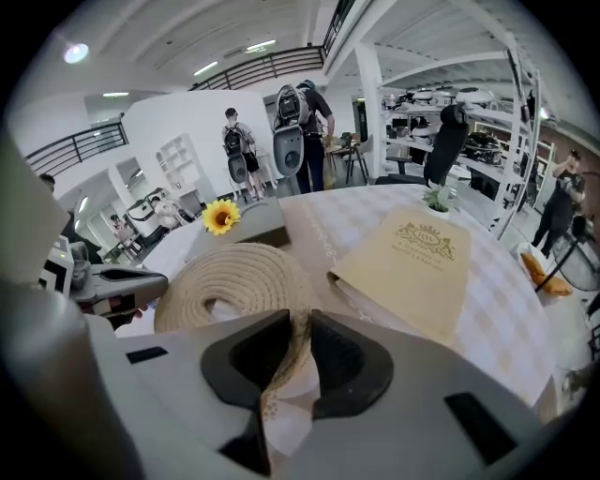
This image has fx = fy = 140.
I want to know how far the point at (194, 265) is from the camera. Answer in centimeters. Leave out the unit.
13.9

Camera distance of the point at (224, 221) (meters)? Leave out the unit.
0.326

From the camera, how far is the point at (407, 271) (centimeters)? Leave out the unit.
14.8

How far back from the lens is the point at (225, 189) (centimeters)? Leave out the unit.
326.2

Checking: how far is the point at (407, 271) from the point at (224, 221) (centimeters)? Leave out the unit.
37.6

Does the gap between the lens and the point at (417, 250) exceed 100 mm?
yes

